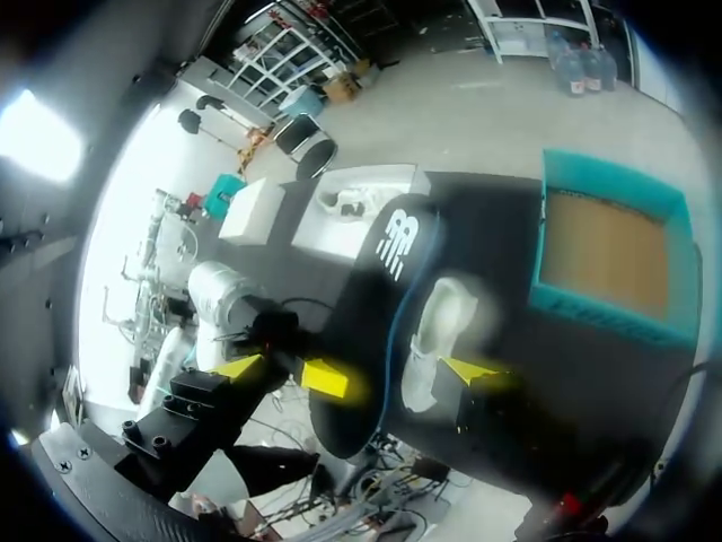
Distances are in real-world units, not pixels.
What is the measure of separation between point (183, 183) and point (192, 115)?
1242 millimetres

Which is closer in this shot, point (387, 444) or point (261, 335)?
point (261, 335)

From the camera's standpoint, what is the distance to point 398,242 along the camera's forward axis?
186 millimetres

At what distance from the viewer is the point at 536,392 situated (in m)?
0.326

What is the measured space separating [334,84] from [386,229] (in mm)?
3174

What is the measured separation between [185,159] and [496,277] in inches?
178.28

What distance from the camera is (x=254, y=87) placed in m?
3.029

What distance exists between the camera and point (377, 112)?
2.168 m

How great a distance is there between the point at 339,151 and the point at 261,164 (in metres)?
2.056

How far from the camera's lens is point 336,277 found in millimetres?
744

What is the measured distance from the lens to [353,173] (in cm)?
72.6

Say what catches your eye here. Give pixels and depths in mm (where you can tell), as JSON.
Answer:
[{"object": "shoebox", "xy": [609, 250]}, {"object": "insole", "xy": [389, 260], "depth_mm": 186}]

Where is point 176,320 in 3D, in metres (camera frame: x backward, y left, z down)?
(-3.180, 3.008, 0.810)

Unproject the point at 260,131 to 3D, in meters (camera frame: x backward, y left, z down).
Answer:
(-3.811, 1.825, -2.748)

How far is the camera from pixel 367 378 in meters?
0.176

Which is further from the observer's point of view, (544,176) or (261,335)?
(544,176)

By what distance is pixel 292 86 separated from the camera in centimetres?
294.9

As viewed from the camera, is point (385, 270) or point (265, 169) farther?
point (265, 169)
